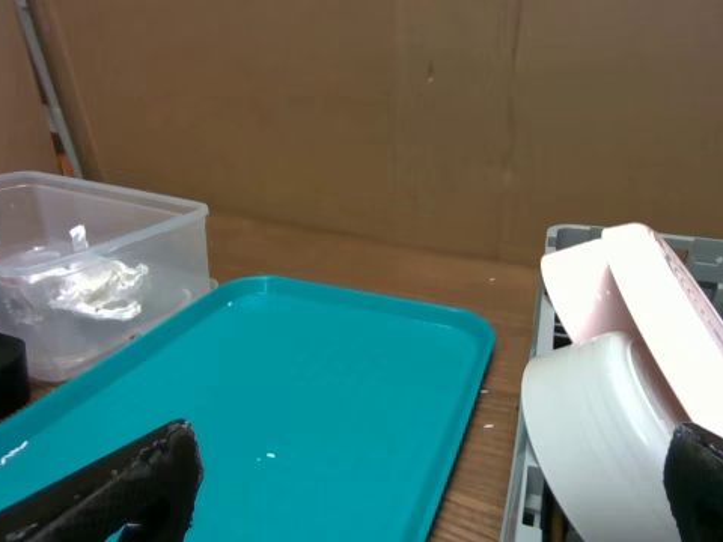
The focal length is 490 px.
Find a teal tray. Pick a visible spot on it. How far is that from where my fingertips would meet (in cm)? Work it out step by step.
Where the fingertips would meet: at (430, 448), depth ≈ 9.5 cm
Teal tray: at (320, 377), depth ≈ 40.9 cm
Forward = object depth - fingertip depth = 40.9 - 9.5 = 31.4 cm
Right of the fingertips ≈ -9.3 cm
Down from the fingertips ≈ 5.6 cm
Distance = √(forward² + right² + down²) = √(31.4² + (-9.3)² + 5.6²) = 33.2 cm
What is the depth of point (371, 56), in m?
0.598
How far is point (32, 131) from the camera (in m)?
0.890
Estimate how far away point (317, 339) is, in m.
0.459
